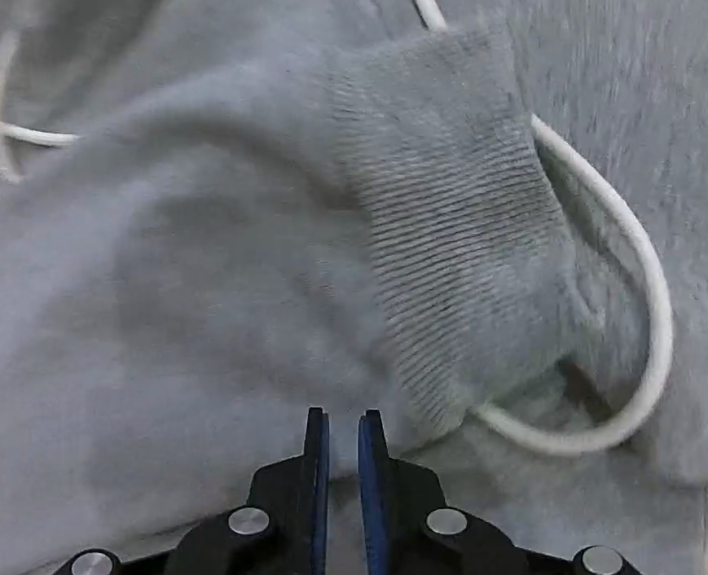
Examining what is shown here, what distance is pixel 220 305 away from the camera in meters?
0.154

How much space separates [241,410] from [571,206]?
11.3 centimetres

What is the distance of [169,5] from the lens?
173 millimetres

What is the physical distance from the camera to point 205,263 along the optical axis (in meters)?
0.156

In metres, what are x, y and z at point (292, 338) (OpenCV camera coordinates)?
(-0.018, 0.015, 0.146)

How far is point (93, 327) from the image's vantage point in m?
0.167

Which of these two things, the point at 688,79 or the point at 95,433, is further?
the point at 95,433

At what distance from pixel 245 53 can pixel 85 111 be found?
0.262ft

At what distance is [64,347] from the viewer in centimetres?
17.0

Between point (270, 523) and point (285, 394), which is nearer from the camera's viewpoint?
point (270, 523)

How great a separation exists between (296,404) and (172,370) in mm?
45

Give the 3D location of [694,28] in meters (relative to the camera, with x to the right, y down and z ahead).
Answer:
(0.117, -0.089, 0.125)

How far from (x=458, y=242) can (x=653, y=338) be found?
0.055 meters

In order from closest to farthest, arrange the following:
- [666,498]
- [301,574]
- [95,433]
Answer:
[301,574]
[666,498]
[95,433]

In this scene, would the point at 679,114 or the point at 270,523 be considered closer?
the point at 270,523

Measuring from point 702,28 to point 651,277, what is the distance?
3.94 inches

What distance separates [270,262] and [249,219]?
0.016 meters

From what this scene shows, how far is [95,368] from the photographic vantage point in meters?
0.166

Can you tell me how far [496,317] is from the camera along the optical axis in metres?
0.123

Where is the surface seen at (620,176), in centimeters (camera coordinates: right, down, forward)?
(8.1, -3.4, 13.4)

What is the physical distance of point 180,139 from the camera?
155 mm

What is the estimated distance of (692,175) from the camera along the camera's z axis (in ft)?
0.421

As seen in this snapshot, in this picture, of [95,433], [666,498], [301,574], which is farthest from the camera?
[95,433]
